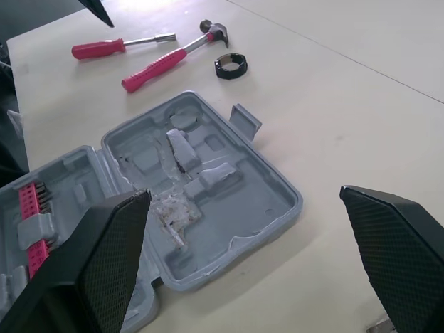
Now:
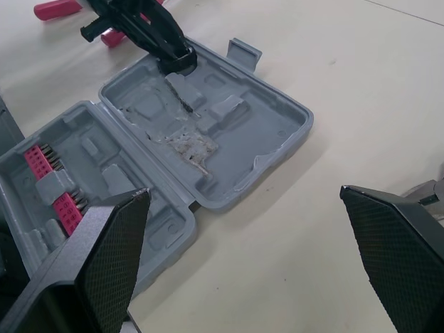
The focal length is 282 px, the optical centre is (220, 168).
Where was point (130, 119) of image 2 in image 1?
[125, 170]
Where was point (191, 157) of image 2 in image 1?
[171, 223]
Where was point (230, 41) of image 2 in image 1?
[234, 107]
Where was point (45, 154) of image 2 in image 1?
[37, 194]
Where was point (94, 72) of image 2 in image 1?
[108, 115]
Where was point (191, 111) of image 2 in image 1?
[183, 172]
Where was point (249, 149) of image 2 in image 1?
[231, 225]
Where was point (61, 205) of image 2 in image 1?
[34, 252]
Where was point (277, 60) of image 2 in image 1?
[283, 127]
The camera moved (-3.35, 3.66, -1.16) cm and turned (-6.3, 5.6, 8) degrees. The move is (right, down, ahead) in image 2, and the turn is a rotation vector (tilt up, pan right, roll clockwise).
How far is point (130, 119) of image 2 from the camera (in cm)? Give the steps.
Match in image 1: (125, 170)
Lens distortion: small
Corrected for the turn = (125, 170) rotated by (6.3, -5.6, -8) degrees = (92, 154)
Shift in x = 92 − 130 = -38 px
Pixels from centre = 92 − 220 = -128 px
Depth = (focal length × move right − pixels from centre × move ahead) / shift = (282 × (-3.35) − (-128) × (-1.16)) / (-38) = (-944.7 − 148.48) / (-38) = -1093.18 / (-38) = 28.8 cm
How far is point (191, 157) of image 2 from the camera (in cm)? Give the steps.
Match in image 1: (171, 223)
Lens distortion: small
Corrected for the turn = (171, 223) rotated by (6.3, -5.6, -8) degrees = (149, 200)
Shift in y = 200 − 157 = 43 px
Pixels from centre = 200 − 168 = 32 px
Depth = (focal length × move down − pixels from centre × move ahead) / shift = (282 × 3.66 − 32 × (-1.16)) / 43 = (1032.12 − (-37.12)) / 43 = 1069.24 / 43 = 24.9 cm
